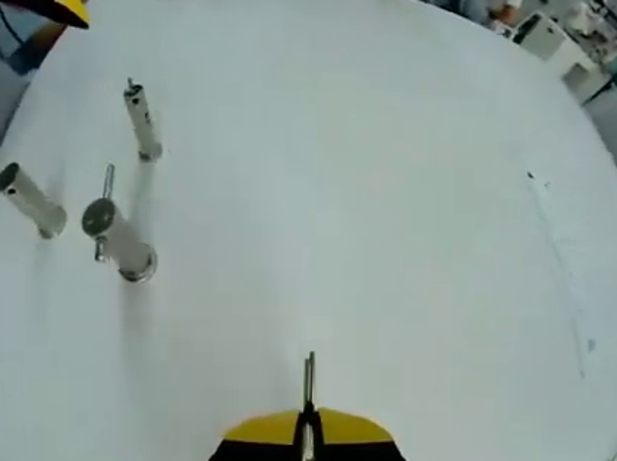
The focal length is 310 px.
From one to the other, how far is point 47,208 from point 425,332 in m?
0.274

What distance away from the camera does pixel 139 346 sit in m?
0.154

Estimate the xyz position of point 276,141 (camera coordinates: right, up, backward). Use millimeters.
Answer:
(-25, 71, -238)

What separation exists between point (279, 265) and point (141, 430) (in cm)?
13.5

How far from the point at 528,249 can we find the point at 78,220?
1.288ft

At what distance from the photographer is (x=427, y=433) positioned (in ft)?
0.542

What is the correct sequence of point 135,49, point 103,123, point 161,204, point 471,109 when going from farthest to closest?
point 471,109 > point 135,49 > point 103,123 > point 161,204

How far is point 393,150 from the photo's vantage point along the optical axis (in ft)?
0.862

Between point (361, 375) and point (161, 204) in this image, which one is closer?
point (361, 375)

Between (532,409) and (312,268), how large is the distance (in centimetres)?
23.4

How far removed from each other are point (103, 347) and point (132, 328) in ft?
0.078

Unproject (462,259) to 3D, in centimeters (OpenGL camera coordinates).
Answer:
(12.5, -2.0, -23.0)

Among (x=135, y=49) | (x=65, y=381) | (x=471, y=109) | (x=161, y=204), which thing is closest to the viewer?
(x=65, y=381)

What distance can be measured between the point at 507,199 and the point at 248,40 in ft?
1.071

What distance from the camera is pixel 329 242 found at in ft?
0.688

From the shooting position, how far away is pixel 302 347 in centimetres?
17.6

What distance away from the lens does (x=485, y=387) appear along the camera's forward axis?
188mm

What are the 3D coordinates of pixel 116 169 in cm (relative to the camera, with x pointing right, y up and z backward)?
(-14.3, 5.1, -20.1)

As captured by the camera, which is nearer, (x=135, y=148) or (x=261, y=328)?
(x=261, y=328)

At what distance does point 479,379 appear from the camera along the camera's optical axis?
0.621 feet

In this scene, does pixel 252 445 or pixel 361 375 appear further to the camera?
pixel 361 375

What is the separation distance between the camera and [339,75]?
0.974ft

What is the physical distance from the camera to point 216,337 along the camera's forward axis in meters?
0.167
